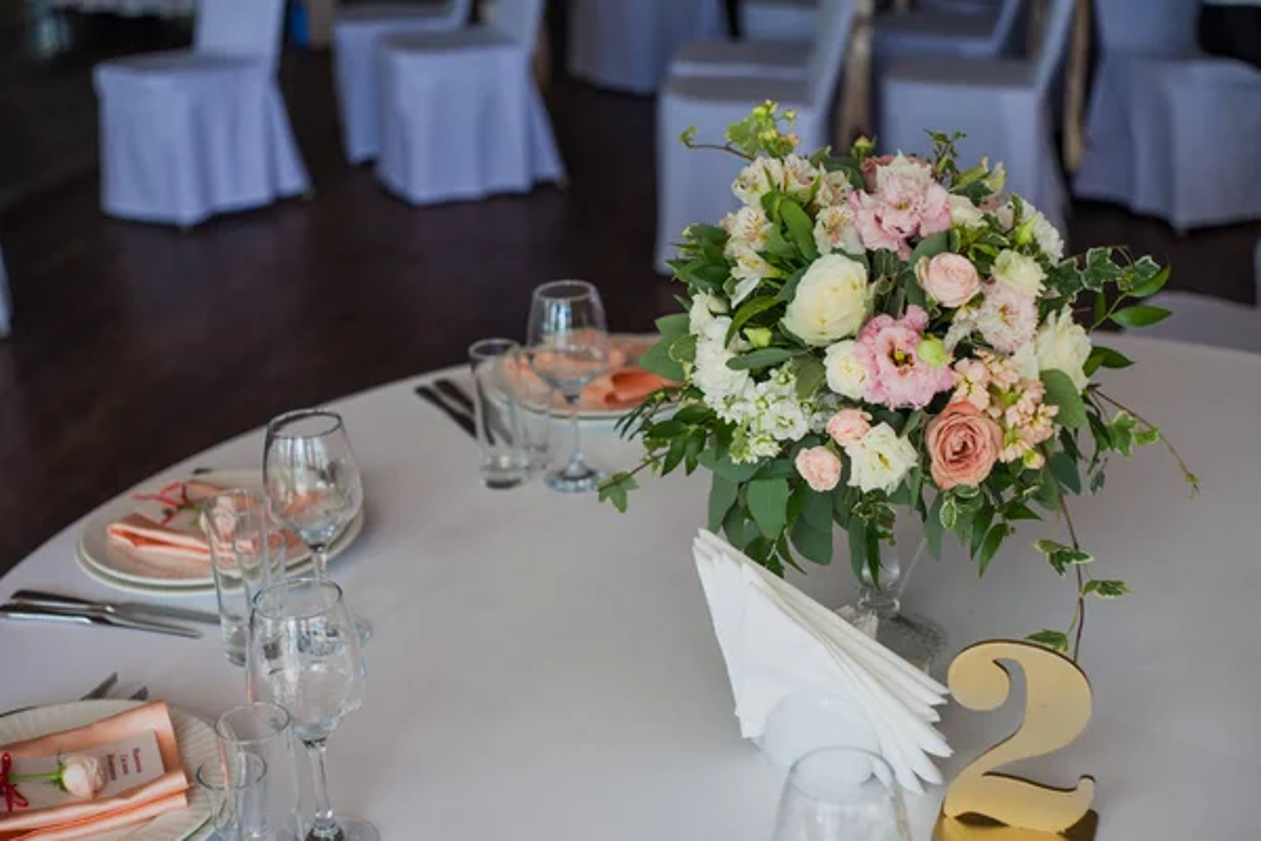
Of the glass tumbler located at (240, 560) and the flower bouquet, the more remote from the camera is the glass tumbler.
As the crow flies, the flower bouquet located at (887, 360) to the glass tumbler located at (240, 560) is 0.6 meters.
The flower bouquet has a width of 0.4 meters.
